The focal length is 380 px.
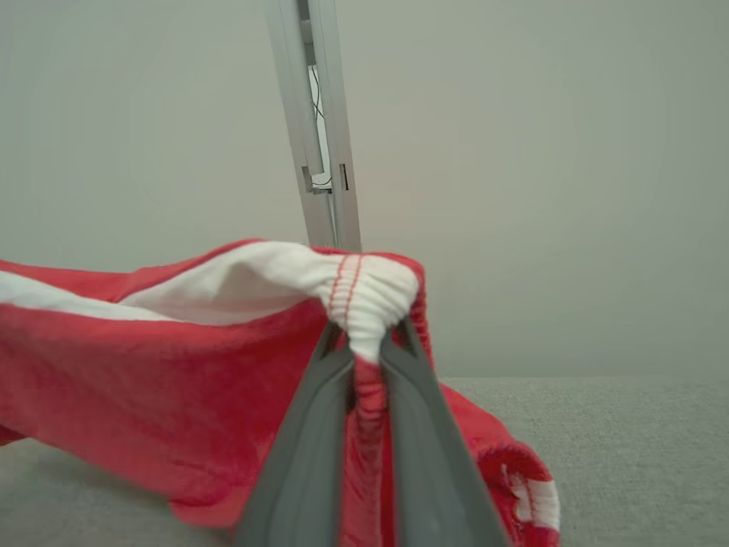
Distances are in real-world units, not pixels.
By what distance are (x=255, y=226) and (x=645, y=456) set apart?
492mm

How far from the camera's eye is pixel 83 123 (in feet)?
1.68

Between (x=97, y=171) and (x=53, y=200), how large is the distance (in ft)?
0.35

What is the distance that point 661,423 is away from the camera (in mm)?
250

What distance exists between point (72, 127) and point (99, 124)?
0.156 ft

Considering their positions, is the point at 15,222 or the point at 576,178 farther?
the point at 15,222

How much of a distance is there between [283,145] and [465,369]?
1.405 feet

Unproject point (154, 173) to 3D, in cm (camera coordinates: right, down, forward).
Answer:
(-30.5, -14.5, 52.9)

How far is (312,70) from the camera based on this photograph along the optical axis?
45.1 cm

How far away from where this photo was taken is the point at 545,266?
51.1 centimetres

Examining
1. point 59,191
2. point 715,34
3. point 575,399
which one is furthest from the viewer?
point 59,191

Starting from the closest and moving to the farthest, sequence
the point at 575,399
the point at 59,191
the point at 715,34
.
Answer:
1. the point at 575,399
2. the point at 715,34
3. the point at 59,191

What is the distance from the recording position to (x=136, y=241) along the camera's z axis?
579mm

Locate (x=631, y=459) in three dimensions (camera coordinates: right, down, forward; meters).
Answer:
(0.160, 0.111, 0.224)

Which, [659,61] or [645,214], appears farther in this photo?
[645,214]

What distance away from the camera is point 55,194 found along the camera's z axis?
564 millimetres

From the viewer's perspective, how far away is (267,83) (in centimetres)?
46.2

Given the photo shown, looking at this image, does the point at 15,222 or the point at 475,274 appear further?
the point at 15,222

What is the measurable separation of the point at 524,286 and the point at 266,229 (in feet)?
1.23

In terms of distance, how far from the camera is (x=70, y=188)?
55.7cm

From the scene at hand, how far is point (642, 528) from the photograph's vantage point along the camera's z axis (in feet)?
0.61

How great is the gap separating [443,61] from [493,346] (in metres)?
0.40

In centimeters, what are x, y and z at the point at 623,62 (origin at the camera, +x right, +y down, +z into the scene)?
(28.5, -23.1, 40.6)
